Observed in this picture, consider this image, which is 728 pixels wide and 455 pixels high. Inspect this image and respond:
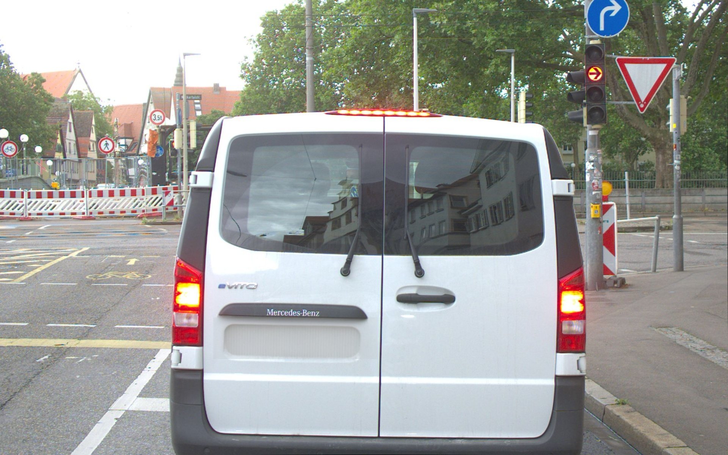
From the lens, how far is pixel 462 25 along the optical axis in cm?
4104

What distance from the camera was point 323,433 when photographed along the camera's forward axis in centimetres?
515

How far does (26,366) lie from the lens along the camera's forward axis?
11350 millimetres

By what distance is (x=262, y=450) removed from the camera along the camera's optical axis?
515cm

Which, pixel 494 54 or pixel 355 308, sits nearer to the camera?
pixel 355 308

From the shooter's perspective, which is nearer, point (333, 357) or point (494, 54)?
point (333, 357)

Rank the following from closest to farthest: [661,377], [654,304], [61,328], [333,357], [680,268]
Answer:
[333,357] < [661,377] < [61,328] < [654,304] < [680,268]

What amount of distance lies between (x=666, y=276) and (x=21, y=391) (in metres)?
15.9

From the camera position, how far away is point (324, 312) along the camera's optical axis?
5.14 meters

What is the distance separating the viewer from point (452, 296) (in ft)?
17.1

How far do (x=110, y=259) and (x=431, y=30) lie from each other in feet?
81.4

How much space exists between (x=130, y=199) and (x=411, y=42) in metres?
11.6

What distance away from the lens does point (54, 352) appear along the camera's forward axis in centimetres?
1225

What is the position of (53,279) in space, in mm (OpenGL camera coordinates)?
(-4935, -903, -20826)

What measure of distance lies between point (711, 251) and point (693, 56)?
73.3 ft

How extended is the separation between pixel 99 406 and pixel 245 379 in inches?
182

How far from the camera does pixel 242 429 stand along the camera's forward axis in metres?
5.13

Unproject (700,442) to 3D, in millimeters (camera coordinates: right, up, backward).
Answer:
(2081, -1338, -7973)

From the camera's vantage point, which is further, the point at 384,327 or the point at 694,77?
the point at 694,77

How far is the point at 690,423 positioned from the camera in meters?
8.71

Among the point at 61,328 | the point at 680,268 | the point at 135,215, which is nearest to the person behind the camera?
the point at 61,328

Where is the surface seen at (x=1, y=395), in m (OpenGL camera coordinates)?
(-2.74, -1.30, -9.86)

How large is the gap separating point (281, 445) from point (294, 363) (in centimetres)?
33
